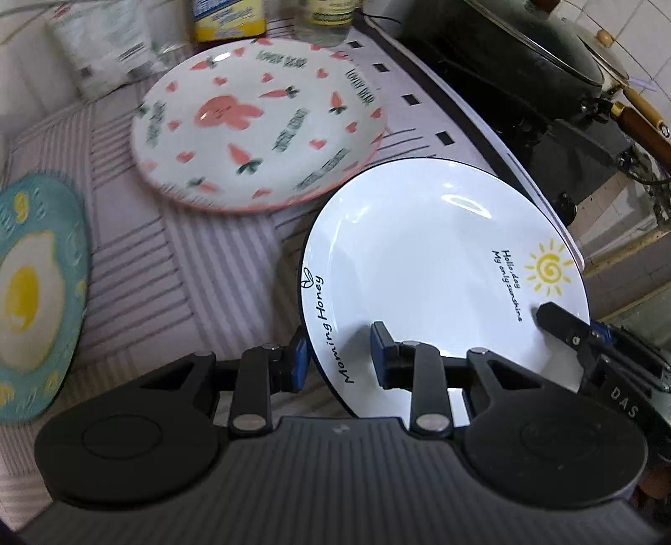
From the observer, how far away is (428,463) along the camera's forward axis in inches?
1.92

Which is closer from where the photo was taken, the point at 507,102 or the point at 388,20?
the point at 507,102

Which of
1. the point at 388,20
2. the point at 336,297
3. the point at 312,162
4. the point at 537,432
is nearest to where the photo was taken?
the point at 537,432

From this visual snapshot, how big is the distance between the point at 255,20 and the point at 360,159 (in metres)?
0.183

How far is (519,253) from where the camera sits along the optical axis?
201 millimetres

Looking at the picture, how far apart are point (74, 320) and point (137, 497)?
0.585 ft

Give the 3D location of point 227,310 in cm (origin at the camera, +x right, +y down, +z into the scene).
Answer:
(-7.3, 2.8, 19.3)

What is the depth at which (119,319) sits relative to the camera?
6.97 inches

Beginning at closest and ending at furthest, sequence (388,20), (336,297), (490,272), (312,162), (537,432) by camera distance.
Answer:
(537,432)
(336,297)
(490,272)
(312,162)
(388,20)

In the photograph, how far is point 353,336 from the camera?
164mm

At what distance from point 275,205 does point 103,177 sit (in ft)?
0.538

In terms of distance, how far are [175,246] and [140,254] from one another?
0.094ft

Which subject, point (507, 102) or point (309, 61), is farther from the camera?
point (507, 102)

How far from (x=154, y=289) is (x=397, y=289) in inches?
6.40

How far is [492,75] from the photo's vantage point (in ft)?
0.901

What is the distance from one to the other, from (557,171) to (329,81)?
353 mm

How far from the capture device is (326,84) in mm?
250

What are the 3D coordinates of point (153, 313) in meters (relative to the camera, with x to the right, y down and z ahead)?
(-0.125, 0.032, 0.183)

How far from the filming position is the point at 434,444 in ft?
0.177

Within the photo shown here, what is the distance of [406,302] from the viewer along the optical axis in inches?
7.28

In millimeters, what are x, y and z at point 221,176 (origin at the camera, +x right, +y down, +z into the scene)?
(-87, -67, 215)

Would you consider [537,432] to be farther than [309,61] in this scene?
No

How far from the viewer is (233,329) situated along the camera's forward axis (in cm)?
18.9
